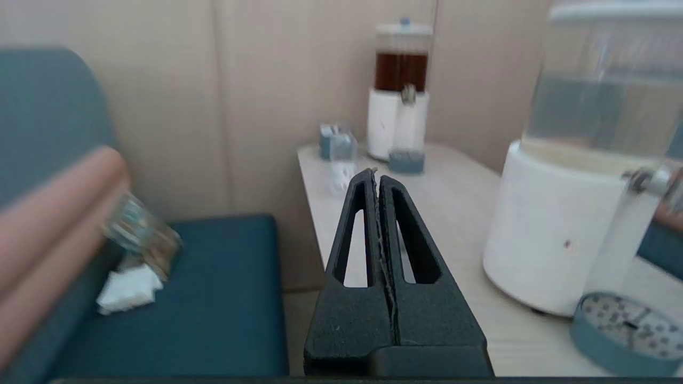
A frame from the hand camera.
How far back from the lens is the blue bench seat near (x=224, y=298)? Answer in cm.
98 cm
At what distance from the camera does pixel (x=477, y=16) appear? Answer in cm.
142 cm
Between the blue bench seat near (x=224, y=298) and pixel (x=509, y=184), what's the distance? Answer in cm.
80 cm
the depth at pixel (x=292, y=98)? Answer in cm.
138 cm
